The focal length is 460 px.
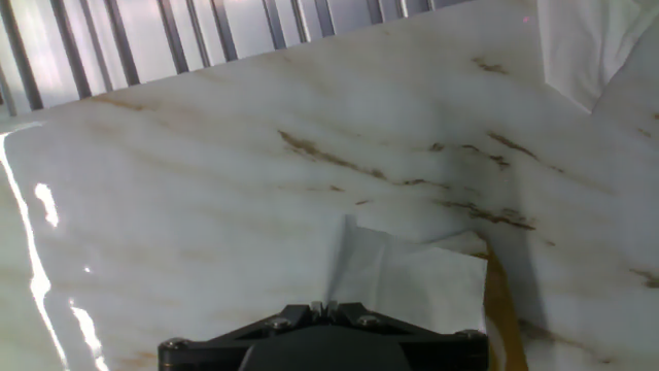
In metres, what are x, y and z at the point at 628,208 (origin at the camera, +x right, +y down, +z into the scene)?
(0.245, 0.023, 0.387)

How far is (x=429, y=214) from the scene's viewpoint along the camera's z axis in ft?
1.253

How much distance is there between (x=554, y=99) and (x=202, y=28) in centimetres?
28.2

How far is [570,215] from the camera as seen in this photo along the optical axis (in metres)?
0.386

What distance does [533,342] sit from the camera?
15.72 inches

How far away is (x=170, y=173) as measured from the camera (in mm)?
371

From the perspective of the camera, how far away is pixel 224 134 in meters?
0.368

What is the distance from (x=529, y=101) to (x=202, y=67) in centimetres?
26.0

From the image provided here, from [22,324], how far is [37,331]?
0.014 meters

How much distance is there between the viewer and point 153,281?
0.382 m

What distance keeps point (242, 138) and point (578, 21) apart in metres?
0.274

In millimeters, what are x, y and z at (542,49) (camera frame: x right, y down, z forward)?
(164, -102, 365)

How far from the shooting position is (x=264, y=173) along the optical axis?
37.3cm

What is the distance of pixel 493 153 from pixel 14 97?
0.380m

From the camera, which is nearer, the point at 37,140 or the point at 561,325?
the point at 37,140

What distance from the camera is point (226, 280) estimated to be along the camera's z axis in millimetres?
384

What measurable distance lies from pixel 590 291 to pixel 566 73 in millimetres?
183

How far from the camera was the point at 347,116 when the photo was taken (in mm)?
369

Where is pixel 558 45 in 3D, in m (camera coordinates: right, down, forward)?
(0.174, -0.105, 0.361)
